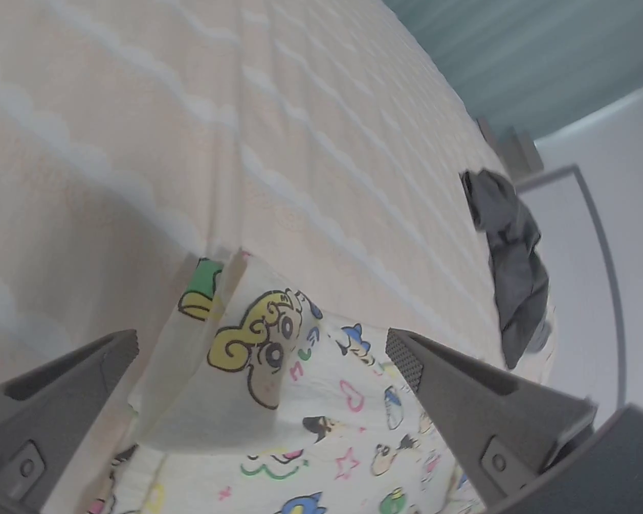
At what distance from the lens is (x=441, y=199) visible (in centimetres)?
42.6

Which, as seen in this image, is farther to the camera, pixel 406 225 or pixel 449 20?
pixel 449 20

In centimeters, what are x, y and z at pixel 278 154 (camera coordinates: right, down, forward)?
(-2.9, -7.3, 17.7)

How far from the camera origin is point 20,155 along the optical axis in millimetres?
66

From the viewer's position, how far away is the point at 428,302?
0.30 meters

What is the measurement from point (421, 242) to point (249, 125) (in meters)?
0.24

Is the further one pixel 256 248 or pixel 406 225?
pixel 406 225

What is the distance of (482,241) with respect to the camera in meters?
0.58

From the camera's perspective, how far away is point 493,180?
0.63m

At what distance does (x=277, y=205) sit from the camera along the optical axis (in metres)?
0.17

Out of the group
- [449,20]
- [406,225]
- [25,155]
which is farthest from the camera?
[449,20]

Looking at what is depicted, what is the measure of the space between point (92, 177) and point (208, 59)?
128mm

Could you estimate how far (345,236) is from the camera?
21.0 centimetres

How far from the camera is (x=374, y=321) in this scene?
0.726 ft

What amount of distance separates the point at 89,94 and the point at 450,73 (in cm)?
166.8

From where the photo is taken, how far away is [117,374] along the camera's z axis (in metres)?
0.07

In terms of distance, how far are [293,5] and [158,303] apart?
38.5cm

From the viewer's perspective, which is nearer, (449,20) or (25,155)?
(25,155)

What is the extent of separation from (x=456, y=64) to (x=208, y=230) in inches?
63.92

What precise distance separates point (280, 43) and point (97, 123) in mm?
209

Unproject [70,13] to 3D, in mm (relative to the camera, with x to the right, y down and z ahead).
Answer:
(-158, -155, 74)

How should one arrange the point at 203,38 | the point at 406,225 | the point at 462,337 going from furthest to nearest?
the point at 462,337
the point at 406,225
the point at 203,38

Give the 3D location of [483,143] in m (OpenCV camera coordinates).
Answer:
(0.751, -0.468, 1.065)
